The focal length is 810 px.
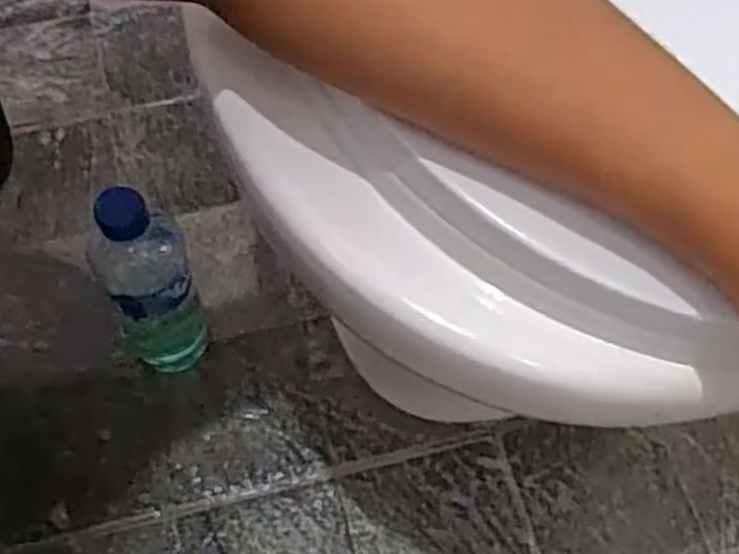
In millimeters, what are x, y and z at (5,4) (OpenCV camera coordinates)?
(-390, -292, 858)

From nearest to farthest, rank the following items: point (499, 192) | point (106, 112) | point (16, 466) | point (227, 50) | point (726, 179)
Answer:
point (726, 179) → point (499, 192) → point (227, 50) → point (16, 466) → point (106, 112)

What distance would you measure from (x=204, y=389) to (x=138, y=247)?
15.2cm

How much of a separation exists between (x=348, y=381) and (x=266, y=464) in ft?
0.322

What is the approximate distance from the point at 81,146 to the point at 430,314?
0.587 metres

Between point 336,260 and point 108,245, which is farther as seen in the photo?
point 108,245

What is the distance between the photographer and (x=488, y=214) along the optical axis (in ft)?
0.939

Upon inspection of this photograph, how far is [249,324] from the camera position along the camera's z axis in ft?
2.360

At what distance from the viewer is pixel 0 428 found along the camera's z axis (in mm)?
657

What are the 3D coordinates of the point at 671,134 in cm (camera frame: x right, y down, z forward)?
(8.9, -4.2, 24.6)

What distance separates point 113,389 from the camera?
2.246 ft

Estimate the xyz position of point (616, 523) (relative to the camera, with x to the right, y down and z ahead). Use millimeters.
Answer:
(195, 196, 656)

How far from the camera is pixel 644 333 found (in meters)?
0.292

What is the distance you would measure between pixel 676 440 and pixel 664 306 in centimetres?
46.2

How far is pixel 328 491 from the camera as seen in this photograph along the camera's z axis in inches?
25.72

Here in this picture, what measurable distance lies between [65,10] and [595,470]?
70.3 centimetres

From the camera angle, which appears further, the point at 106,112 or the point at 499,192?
the point at 106,112

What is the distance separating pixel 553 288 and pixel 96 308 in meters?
0.525

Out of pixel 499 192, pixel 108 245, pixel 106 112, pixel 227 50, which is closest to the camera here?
pixel 499 192

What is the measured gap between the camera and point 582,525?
65.4 centimetres

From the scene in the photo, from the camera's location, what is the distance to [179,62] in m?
0.839

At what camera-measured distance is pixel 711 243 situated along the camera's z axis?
0.247 m

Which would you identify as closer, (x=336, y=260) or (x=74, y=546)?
(x=336, y=260)
